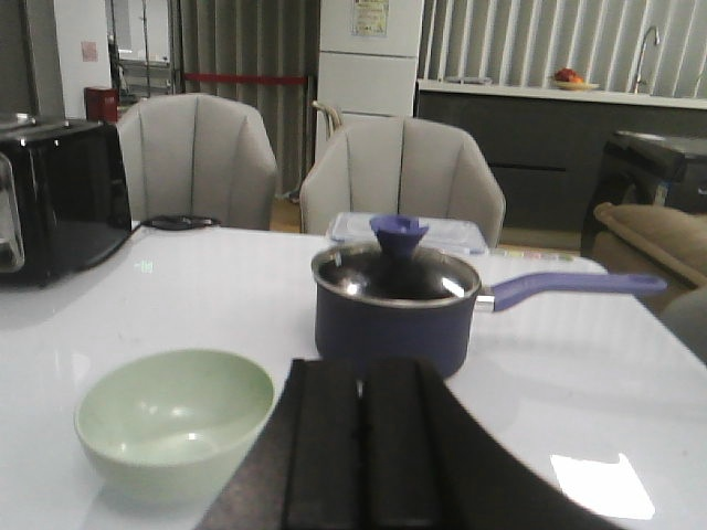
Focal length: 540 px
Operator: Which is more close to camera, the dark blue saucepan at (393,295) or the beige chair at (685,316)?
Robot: the dark blue saucepan
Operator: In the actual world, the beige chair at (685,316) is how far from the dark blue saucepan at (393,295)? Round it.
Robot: approximately 45 cm
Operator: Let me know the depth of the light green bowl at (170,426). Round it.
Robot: approximately 45 cm
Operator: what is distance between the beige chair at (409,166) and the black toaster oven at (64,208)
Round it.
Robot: approximately 90 cm
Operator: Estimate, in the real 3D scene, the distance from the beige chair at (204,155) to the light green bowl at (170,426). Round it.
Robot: approximately 125 cm
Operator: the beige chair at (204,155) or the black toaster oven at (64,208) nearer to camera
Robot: the black toaster oven
